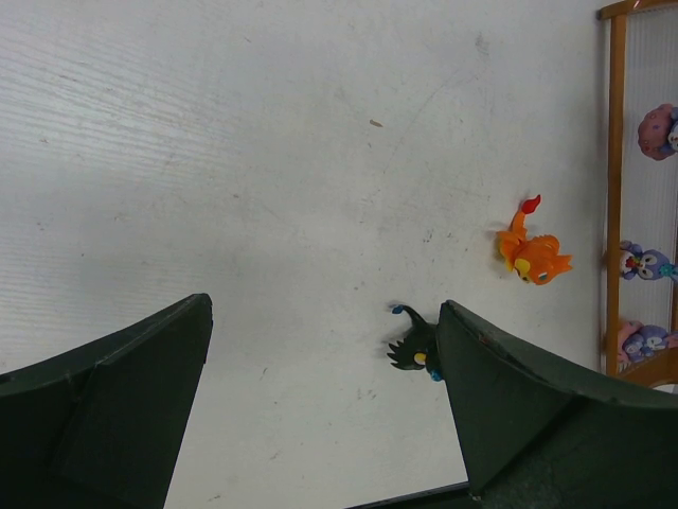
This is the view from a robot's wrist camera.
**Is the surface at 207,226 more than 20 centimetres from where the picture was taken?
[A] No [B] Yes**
B

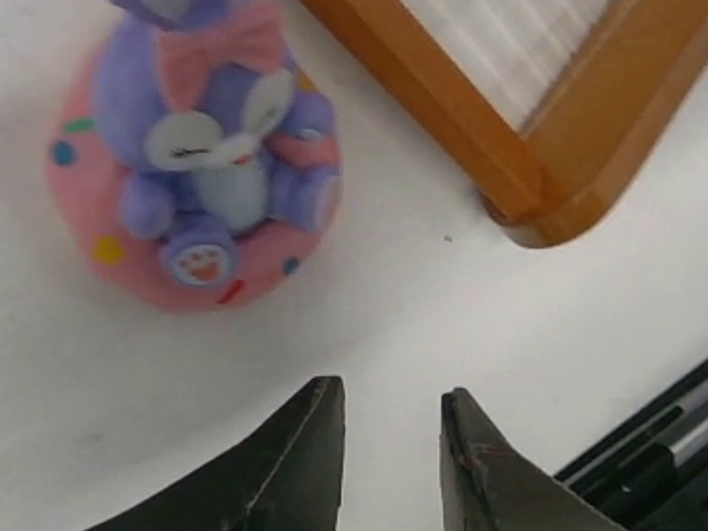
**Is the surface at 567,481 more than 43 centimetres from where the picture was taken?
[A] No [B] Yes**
A

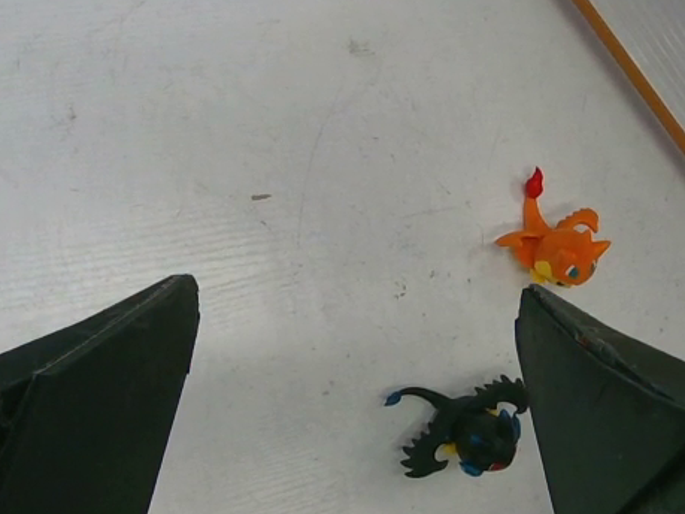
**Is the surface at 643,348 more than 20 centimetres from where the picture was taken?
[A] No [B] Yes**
A

